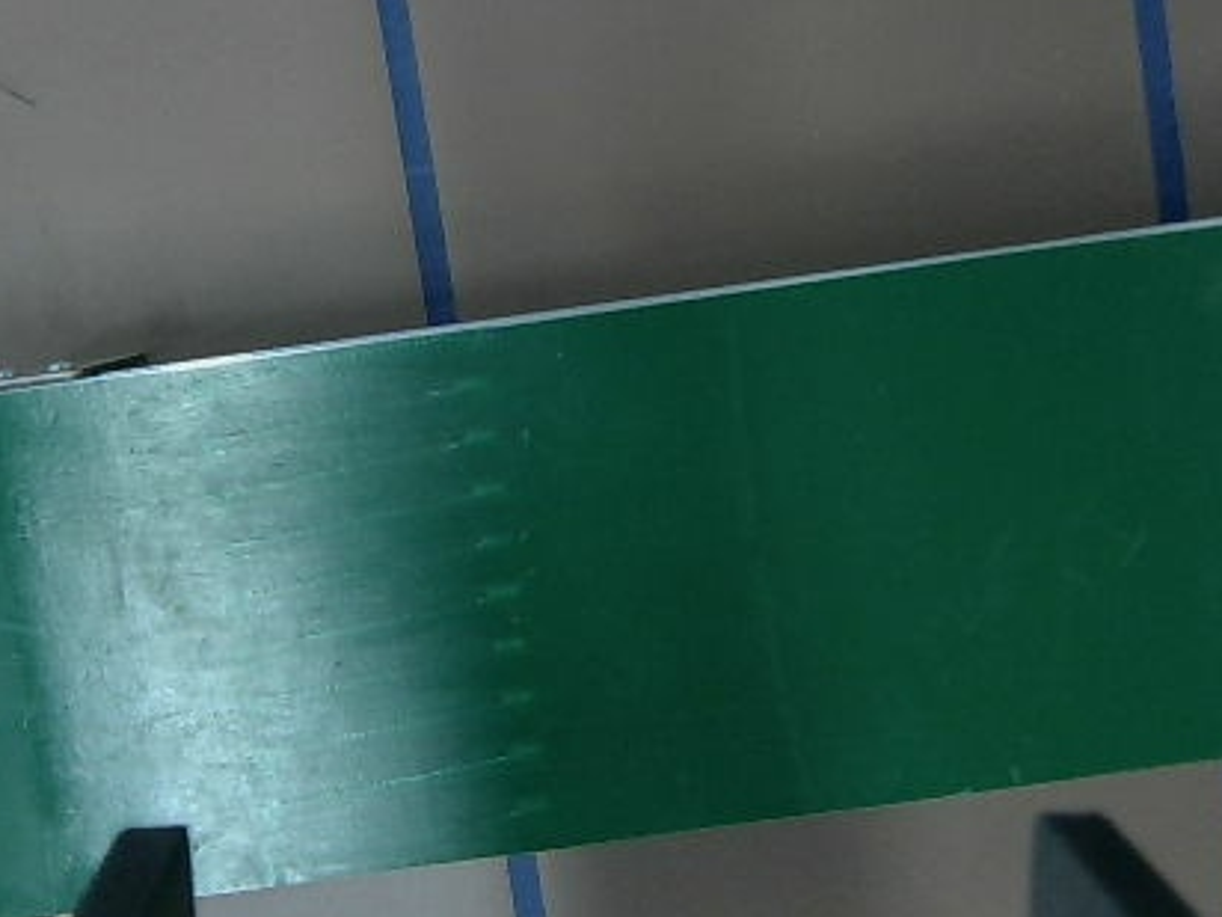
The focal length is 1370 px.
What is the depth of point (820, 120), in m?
0.450
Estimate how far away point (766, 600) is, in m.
0.390
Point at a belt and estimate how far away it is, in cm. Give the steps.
Pixel: (576, 624)
Edge pixels: (562, 316), (630, 837)
Apparent size = sqrt((630 - 562)^2 + (837 - 316)^2) = 525 px
Physical size ≈ 14.9 cm
Distance from the camera = focal length * physical size / apparent size = 1370 * 14.9 / 525 = 38.9 cm
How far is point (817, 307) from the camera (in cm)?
38.6
